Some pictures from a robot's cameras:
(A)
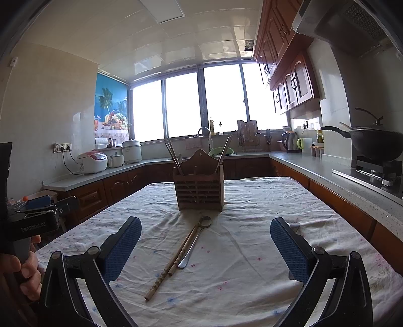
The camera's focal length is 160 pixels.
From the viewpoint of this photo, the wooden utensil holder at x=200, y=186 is 0.46 meters away.
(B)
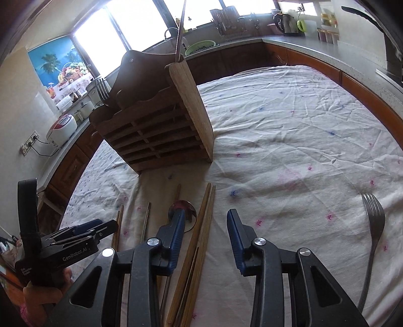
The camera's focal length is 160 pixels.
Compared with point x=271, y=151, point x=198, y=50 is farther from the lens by 0.95 meters.
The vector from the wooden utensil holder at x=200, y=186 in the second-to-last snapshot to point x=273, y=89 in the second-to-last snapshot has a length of 2.03 meters.
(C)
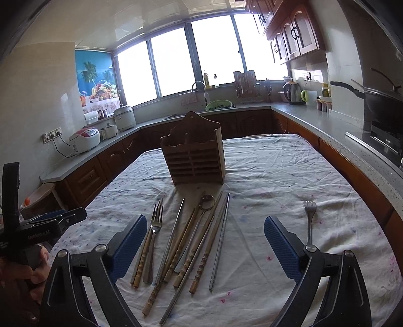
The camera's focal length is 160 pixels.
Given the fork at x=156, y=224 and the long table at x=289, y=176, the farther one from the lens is the long table.
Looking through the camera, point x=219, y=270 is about 0.19 meters away.
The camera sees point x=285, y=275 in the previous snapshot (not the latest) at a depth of 0.10 meters.
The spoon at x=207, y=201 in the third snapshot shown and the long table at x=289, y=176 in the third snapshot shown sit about 0.23 meters from each other.
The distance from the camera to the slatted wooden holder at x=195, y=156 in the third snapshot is 0.38 meters.
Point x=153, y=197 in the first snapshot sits 0.64 meters from the camera.
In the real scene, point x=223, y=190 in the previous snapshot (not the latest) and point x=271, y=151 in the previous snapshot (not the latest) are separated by 0.08 meters, point to point.
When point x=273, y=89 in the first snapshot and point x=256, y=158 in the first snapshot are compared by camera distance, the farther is point x=273, y=89 in the first snapshot.
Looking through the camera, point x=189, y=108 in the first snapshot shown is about 2.35 meters away.
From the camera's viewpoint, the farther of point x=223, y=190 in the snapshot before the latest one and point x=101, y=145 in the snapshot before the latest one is point x=101, y=145 in the snapshot before the latest one.
